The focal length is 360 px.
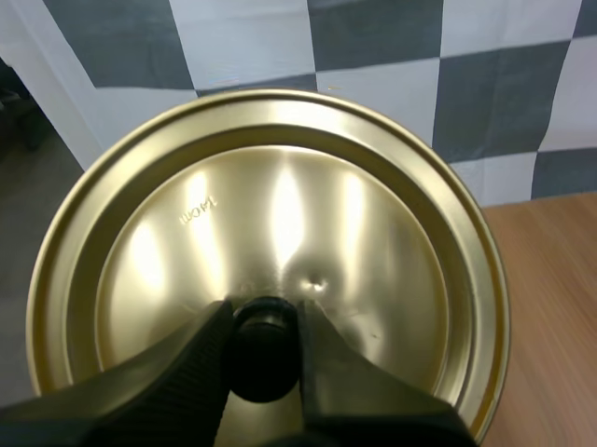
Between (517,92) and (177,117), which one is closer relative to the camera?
(177,117)

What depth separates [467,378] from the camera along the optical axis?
139 millimetres

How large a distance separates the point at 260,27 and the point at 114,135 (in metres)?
0.277

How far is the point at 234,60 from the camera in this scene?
1.457ft

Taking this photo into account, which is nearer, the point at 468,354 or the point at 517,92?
the point at 468,354

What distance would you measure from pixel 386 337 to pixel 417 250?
3.8 centimetres

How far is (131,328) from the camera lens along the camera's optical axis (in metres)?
0.147

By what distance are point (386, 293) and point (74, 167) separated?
2.526 m

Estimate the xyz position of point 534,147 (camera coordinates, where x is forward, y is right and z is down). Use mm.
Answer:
(527, 337, -110)

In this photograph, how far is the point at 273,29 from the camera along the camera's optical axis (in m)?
0.426

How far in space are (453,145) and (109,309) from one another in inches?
19.87

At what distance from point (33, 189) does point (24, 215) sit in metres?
0.239

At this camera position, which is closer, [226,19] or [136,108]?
[226,19]

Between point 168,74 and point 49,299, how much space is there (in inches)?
15.33

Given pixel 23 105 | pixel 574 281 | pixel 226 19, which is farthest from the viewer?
pixel 23 105

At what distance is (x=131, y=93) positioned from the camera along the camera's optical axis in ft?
1.579

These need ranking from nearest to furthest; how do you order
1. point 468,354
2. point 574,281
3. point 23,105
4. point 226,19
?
point 468,354
point 226,19
point 574,281
point 23,105

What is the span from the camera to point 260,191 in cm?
14.9

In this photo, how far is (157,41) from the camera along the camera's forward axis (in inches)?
16.92

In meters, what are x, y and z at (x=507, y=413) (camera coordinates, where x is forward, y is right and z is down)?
(0.370, 0.209, 0.198)

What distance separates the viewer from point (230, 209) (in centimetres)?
14.9

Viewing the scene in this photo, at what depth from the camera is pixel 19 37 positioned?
431 mm

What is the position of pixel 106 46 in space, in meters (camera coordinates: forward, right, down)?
(0.439, -0.242, -0.216)
